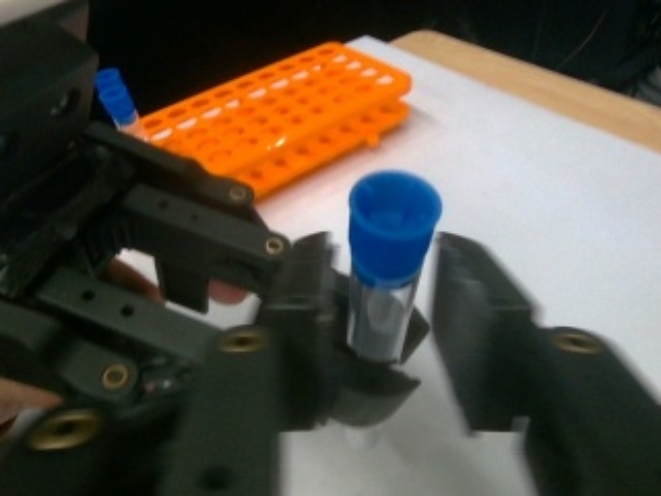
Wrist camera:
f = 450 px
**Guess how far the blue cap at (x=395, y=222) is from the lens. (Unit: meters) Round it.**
approximately 0.07 meters

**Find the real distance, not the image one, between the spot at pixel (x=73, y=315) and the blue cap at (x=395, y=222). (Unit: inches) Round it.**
approximately 3 inches

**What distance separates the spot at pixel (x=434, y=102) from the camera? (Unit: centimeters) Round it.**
approximately 43 centimeters

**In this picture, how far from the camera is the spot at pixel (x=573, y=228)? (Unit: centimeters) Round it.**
approximately 30 centimeters

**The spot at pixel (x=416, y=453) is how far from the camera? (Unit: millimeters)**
approximately 214 millimeters

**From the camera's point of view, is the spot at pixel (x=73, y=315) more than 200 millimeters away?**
no

